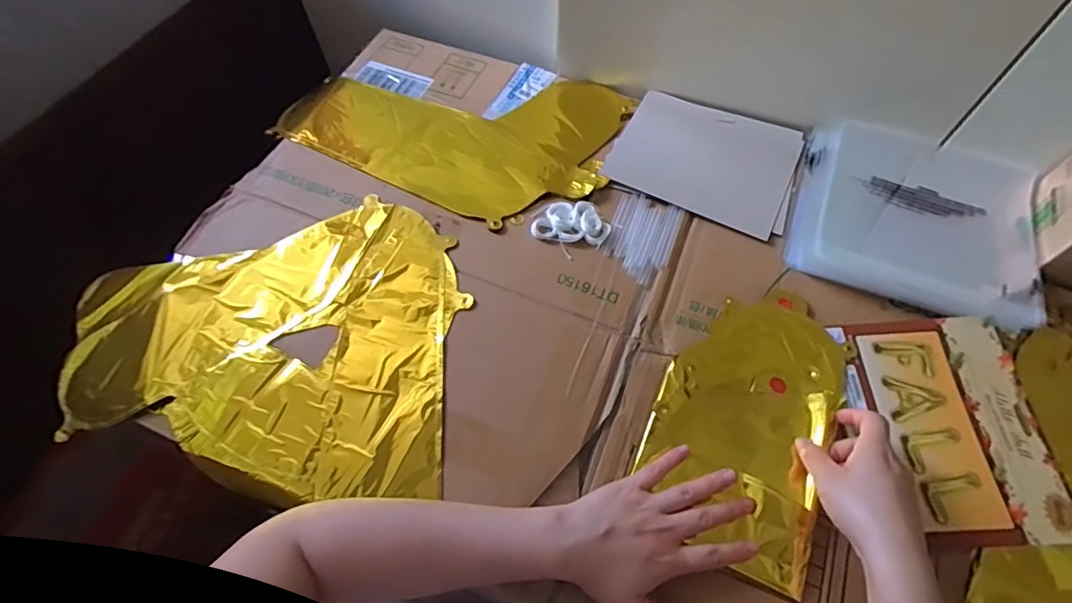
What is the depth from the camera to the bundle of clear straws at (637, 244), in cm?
55.6
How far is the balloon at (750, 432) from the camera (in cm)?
47.3
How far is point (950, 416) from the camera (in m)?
0.45
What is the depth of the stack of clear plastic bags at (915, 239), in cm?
55.4
